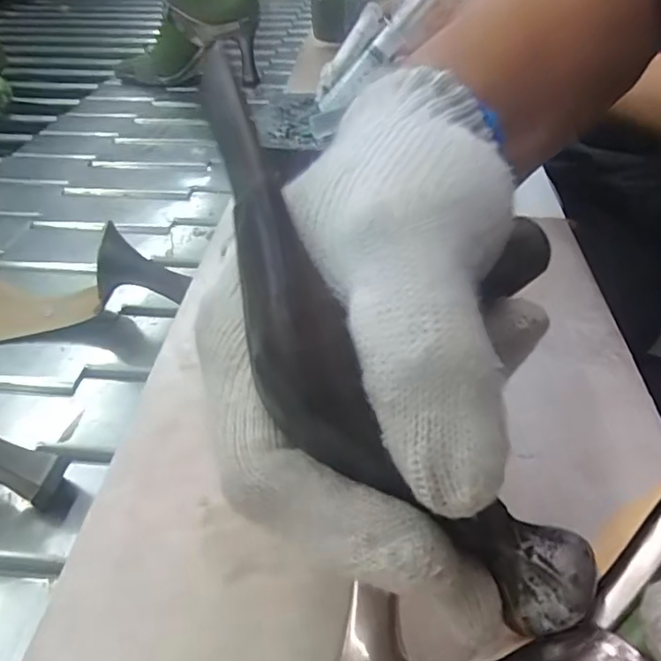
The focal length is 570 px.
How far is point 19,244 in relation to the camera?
49.3cm

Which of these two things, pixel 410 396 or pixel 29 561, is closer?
pixel 410 396

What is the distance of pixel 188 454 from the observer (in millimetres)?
248

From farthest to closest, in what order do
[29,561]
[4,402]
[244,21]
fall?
1. [244,21]
2. [4,402]
3. [29,561]

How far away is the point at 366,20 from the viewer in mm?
504

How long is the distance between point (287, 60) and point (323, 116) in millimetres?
575

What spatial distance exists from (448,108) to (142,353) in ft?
0.920

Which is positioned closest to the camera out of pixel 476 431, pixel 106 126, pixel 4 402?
pixel 476 431

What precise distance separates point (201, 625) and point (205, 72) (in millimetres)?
783

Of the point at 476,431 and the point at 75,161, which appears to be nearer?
the point at 476,431

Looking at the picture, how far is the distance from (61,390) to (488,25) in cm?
31.3

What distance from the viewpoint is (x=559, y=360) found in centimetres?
29.6

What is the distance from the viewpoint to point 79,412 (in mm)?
343

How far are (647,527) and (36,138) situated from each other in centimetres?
73.8

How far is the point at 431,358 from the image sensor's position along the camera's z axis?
0.382ft

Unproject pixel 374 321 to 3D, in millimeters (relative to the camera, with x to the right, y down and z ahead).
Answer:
(10, -2, 124)

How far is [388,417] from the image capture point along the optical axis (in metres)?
0.121

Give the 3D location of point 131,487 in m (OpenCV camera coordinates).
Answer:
(-0.082, 0.065, 0.236)

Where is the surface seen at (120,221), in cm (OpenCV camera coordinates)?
(-18.8, -9.7, 51.6)

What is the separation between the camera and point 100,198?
0.554 m

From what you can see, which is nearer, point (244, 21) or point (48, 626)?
point (48, 626)

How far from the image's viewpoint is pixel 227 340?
150 mm

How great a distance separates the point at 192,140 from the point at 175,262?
0.276 m
